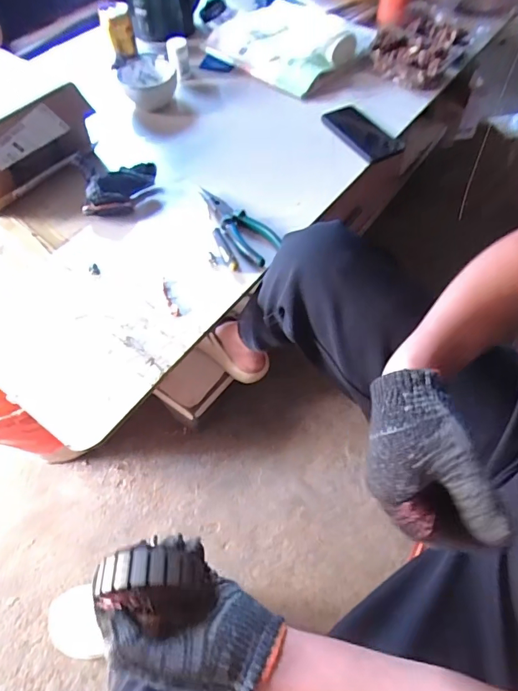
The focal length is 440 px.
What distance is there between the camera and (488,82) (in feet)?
4.60

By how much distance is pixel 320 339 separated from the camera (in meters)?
0.49

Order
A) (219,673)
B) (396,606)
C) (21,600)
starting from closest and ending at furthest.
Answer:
1. (219,673)
2. (396,606)
3. (21,600)

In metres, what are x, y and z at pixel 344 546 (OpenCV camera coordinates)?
(0.163, 0.384, 0.846)

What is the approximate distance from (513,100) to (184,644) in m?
2.00

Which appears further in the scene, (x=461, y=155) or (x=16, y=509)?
(x=461, y=155)

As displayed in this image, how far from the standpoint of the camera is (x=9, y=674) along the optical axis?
0.73m

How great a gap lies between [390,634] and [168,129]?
874mm

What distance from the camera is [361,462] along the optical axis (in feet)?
3.02

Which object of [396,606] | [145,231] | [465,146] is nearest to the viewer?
[396,606]

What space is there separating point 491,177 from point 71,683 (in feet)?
5.91

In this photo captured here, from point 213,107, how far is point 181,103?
6.4 centimetres

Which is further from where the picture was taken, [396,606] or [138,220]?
[138,220]

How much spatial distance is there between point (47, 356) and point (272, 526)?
542mm

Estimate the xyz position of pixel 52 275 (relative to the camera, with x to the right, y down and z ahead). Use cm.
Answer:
(-29.1, -9.9, 62.5)

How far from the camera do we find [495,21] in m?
0.99

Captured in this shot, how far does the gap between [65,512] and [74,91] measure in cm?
75.7

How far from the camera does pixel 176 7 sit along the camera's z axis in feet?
3.43

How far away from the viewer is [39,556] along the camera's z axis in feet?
2.72

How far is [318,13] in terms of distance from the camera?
0.96 meters

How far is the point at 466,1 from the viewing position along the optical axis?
1.00 m

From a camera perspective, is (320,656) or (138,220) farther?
(138,220)

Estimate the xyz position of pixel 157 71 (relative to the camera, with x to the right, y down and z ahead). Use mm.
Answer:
(-190, -511, 826)
